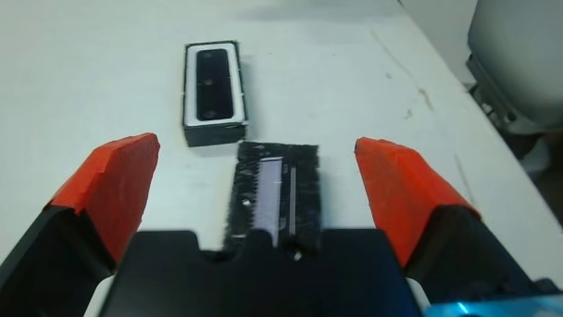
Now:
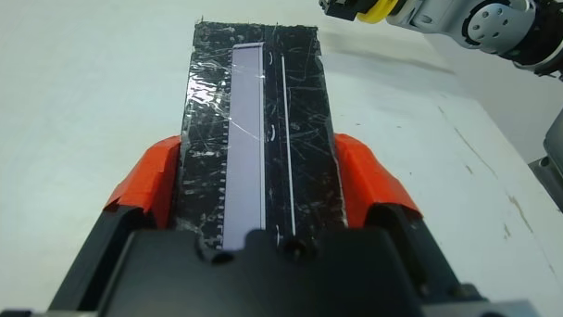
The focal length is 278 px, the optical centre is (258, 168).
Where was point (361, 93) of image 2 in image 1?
[305, 32]
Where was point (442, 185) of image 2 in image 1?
[362, 91]
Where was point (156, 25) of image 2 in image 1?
[133, 13]
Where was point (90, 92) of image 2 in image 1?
[96, 78]
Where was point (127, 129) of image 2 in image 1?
[127, 98]
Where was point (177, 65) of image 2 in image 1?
[154, 43]
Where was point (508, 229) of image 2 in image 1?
[411, 112]
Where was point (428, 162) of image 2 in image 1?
[354, 77]
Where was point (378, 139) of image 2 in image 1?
[315, 67]
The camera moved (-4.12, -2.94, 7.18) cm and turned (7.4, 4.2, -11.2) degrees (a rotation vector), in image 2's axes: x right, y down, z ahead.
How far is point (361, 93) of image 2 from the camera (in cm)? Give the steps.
In image 1: (305, 32)
Lens distortion: small
Without the rotation = (305, 32) rotated by (-7.4, -4.2, 11.2) degrees = (303, 84)
Parallax in x = 303 − 361 = -58 px
Pixels from centre = 303 − 258 = 45 px
Depth = (focal length × move right − pixels from centre × move ahead) / parallax = (278 × (-4.12) − 45 × 7.18) / (-58) = (-1145.36 − 323.1) / (-58) = -1468.46 / (-58) = 25.3 cm
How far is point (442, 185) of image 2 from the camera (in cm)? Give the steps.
In image 1: (362, 91)
Lens distortion: small
Without the rotation = (362, 91) rotated by (-7.4, -4.2, 11.2) degrees = (346, 148)
Parallax in x = 346 − 442 = -96 px
Pixels from centre = 346 − 258 = 88 px
Depth = (focal length × move right − pixels from centre × move ahead) / parallax = (278 × (-4.12) − 88 × 7.18) / (-96) = (-1145.36 − 631.84) / (-96) = -1777.2 / (-96) = 18.5 cm
